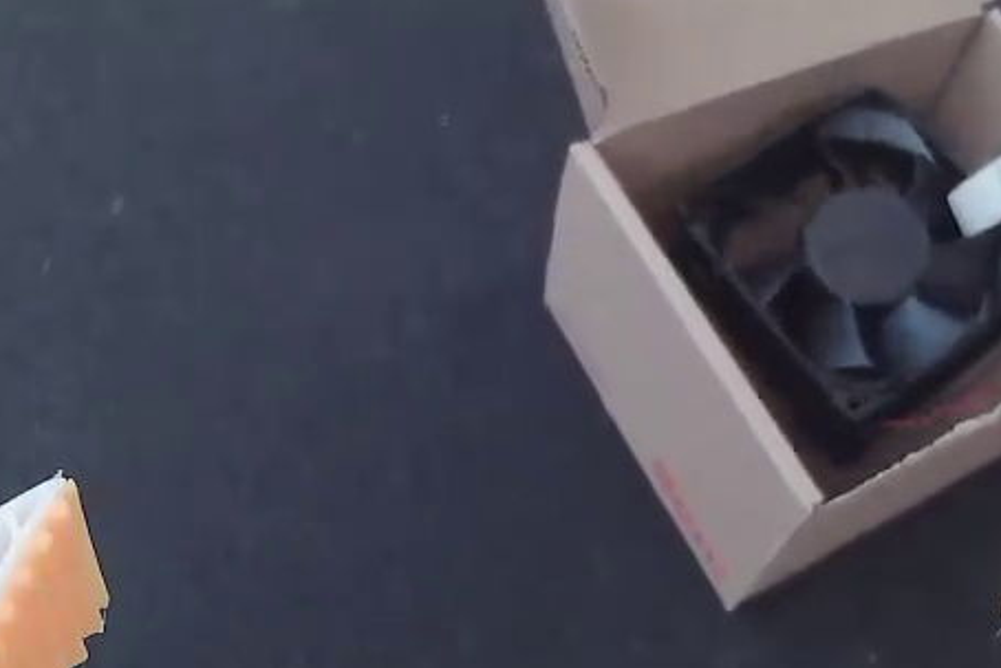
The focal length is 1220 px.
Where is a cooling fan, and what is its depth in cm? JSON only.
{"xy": [865, 243], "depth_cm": 36.8}
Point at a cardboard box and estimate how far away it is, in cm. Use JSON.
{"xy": [655, 347], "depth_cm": 35.1}
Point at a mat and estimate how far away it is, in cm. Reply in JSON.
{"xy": [203, 206], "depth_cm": 42.7}
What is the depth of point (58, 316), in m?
0.397
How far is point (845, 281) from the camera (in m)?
0.364
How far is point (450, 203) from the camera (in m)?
0.441
